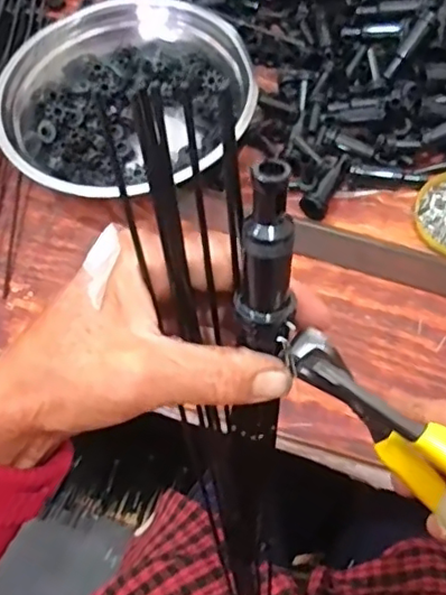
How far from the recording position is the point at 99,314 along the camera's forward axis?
250mm

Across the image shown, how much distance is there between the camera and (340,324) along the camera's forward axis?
48.5 centimetres

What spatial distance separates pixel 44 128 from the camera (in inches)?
23.36

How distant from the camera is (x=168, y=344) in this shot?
0.811 ft

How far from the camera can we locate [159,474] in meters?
1.181

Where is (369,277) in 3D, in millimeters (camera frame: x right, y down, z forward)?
(119, -16, 500)

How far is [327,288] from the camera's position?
507 millimetres

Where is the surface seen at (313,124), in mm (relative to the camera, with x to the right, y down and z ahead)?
(84, -158, 576)

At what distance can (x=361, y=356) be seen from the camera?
47.3 centimetres

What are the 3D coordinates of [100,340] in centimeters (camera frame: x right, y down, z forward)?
(-4.6, 1.7, 24.7)

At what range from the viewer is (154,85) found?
0.617m

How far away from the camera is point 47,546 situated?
1.180 meters
